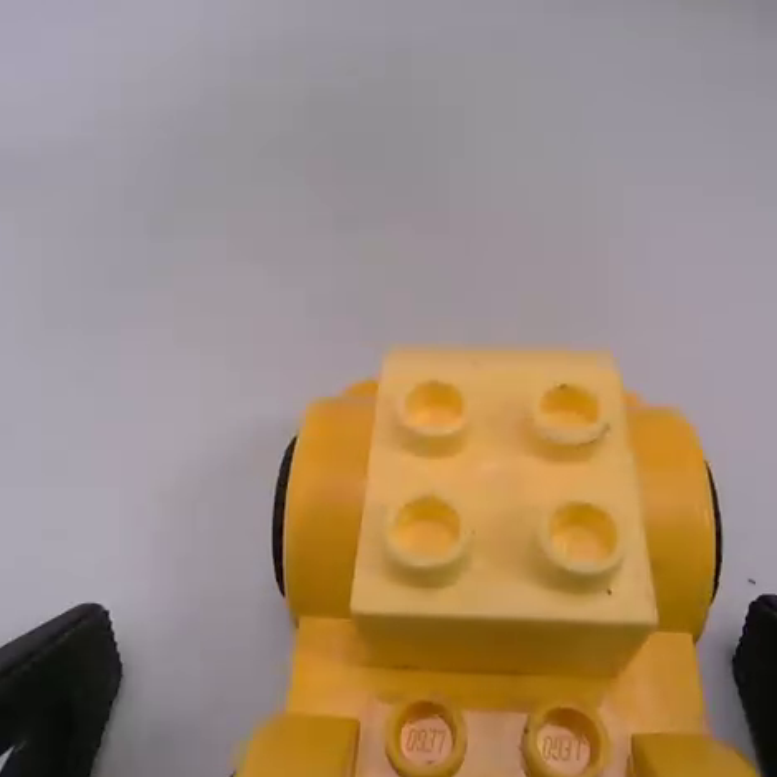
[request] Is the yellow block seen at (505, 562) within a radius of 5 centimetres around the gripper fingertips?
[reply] Yes.
